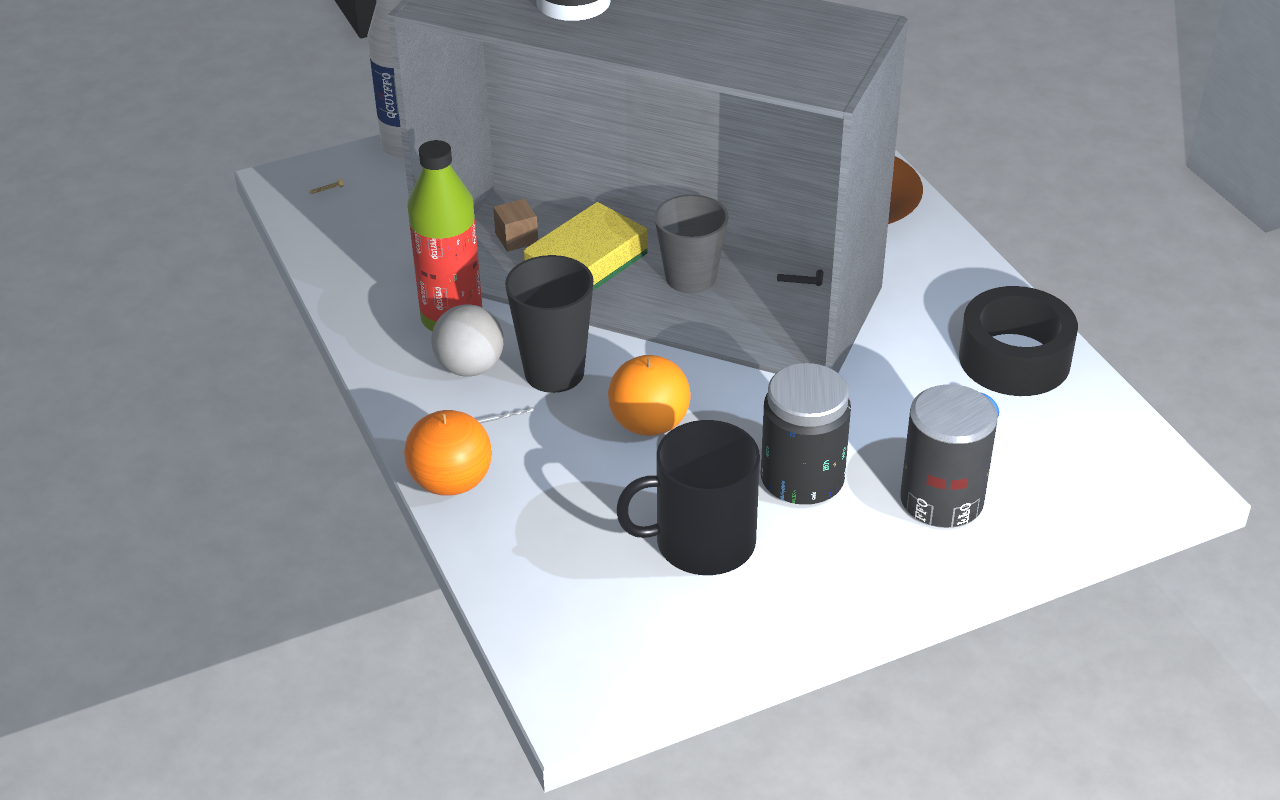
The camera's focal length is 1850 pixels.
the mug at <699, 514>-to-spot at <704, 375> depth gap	0.24 meters.
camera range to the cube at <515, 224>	1.90 meters.
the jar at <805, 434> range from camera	1.58 meters.
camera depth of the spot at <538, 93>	1.89 meters.
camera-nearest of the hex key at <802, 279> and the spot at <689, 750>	The hex key at <802, 279>.
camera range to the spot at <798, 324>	1.82 meters.
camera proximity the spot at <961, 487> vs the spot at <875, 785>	The spot at <961, 487>.
